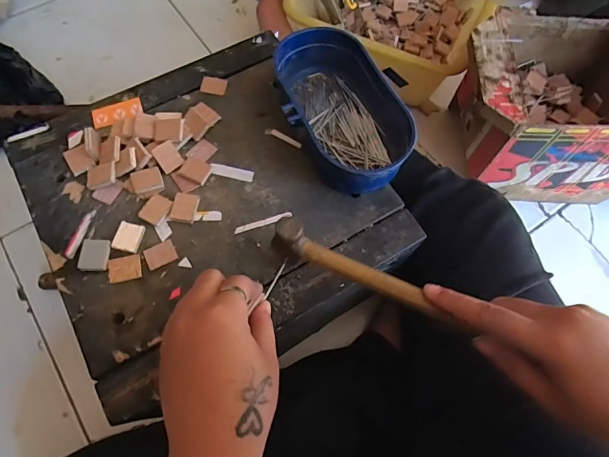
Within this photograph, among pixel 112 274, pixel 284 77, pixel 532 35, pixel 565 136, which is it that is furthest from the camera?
pixel 532 35

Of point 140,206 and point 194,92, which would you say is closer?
point 140,206

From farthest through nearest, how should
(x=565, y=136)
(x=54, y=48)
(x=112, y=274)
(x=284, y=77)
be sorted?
1. (x=54, y=48)
2. (x=565, y=136)
3. (x=284, y=77)
4. (x=112, y=274)

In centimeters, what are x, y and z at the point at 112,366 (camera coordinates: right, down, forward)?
(-14.0, 10.0, 29.5)

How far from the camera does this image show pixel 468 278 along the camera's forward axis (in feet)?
1.261

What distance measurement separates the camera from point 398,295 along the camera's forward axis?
27.8 cm

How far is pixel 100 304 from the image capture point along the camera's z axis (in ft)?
1.026

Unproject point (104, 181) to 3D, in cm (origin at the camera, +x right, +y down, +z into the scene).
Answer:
(-17.5, -4.1, 35.3)

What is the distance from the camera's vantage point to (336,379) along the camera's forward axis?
1.405ft

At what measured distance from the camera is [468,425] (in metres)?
0.392

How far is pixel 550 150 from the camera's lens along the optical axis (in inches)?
18.31

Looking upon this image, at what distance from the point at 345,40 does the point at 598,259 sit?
1.535 feet

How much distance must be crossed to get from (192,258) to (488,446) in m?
0.324

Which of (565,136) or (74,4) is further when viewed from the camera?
(74,4)

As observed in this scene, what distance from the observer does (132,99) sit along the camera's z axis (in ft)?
1.270

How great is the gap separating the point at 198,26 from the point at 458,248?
0.598 meters

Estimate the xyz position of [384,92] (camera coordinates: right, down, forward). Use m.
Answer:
(0.069, -0.116, 0.346)

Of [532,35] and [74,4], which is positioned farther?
[74,4]

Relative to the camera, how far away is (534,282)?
1.212ft

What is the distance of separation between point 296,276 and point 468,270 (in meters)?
0.173

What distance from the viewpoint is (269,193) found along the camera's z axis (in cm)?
35.5

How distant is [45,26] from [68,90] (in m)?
0.167

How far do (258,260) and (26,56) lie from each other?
0.622 m
